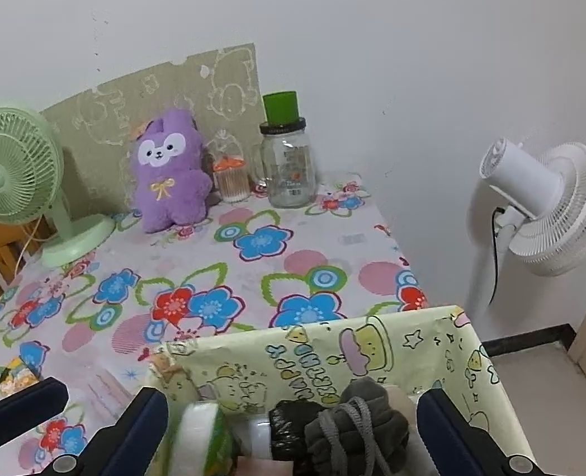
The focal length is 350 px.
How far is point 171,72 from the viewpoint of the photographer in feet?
1.87

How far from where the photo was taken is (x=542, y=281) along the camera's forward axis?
2.878ft

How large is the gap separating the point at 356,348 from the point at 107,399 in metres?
0.25

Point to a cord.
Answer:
(366, 434)

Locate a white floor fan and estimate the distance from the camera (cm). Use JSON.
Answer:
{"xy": [552, 206], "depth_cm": 50.6}

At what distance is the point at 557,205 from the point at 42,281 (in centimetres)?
94.2

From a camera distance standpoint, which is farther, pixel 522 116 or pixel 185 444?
pixel 522 116

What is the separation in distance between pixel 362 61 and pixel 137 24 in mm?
422

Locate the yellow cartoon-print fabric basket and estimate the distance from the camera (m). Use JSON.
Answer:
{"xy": [294, 363], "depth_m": 0.201}

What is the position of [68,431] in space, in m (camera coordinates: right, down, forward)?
(-0.219, 0.175, 0.240)

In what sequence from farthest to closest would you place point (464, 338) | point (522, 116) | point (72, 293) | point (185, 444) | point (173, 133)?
point (522, 116), point (173, 133), point (72, 293), point (464, 338), point (185, 444)

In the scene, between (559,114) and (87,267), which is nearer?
(87,267)

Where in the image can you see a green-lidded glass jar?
[289,161]

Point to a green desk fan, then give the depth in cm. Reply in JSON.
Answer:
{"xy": [9, 167], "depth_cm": 39.6}

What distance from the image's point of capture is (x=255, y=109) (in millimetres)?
621

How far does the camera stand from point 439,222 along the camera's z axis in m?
0.75

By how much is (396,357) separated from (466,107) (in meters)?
0.62

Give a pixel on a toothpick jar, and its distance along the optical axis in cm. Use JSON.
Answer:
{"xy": [231, 178], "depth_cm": 60.0}

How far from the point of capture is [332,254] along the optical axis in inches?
17.09

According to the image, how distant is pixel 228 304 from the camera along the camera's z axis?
37.5 cm

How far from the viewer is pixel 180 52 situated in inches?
21.74

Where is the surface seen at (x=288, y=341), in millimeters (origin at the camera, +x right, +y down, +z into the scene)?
(-2, 60, 195)

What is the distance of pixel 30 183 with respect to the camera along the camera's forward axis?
1.403ft
